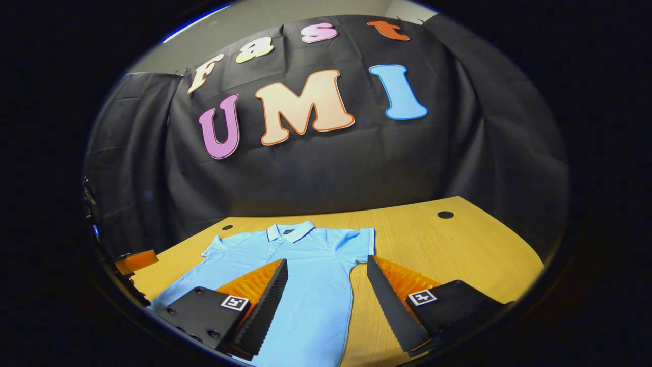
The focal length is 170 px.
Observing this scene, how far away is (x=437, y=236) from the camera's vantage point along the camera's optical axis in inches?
12.53

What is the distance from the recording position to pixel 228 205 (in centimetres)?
69.6

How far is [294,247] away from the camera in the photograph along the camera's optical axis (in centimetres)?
40.9

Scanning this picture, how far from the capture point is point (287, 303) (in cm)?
21.3

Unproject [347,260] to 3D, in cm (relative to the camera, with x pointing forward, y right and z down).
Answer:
(32.1, 4.5, 17.9)

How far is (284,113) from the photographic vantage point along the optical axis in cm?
54.5

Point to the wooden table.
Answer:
(458,250)

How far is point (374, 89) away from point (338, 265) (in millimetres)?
630

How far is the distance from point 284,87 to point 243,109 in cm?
20.7

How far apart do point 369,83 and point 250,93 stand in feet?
1.615

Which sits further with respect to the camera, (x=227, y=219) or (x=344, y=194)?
(x=227, y=219)

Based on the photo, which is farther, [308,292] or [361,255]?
[361,255]

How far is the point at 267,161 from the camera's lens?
0.603 meters

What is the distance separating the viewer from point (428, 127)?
1.534 ft

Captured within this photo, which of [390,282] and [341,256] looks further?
[341,256]

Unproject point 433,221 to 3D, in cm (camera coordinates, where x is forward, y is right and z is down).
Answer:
(38.9, 30.8, 11.1)

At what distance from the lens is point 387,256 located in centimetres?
30.8

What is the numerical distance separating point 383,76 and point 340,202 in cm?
58.6
